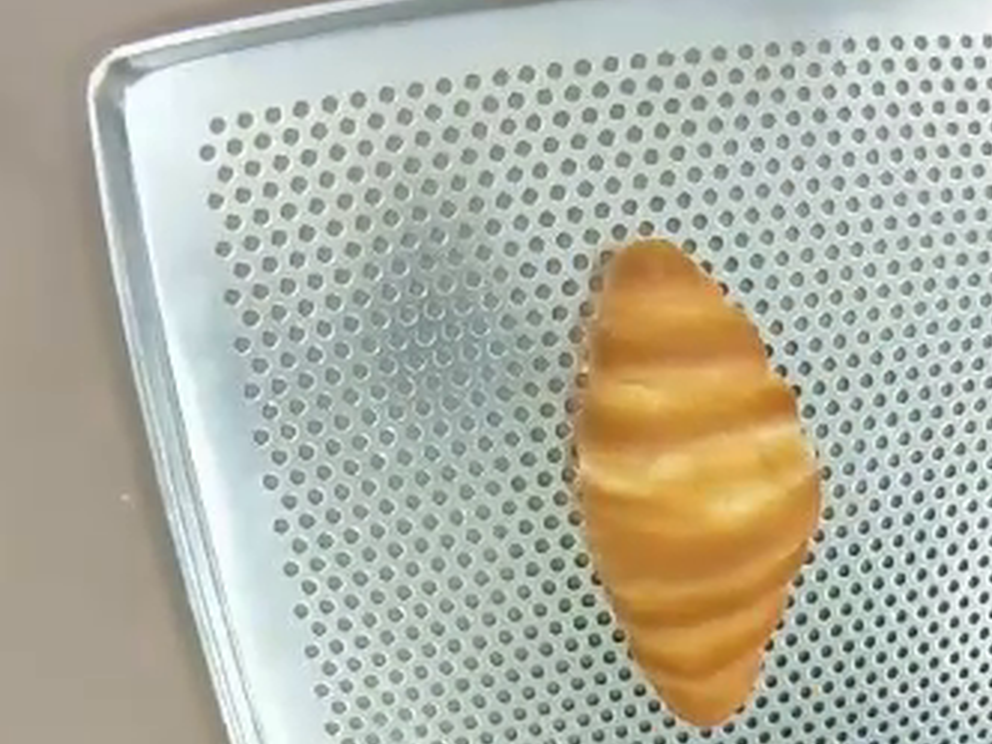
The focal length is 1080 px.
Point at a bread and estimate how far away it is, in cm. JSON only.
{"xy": [700, 479], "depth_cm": 28.5}
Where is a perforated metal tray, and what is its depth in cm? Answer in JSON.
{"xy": [374, 195], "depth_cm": 29.4}
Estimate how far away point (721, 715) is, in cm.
32.8
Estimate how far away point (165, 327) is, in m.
0.292
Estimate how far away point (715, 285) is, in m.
0.296
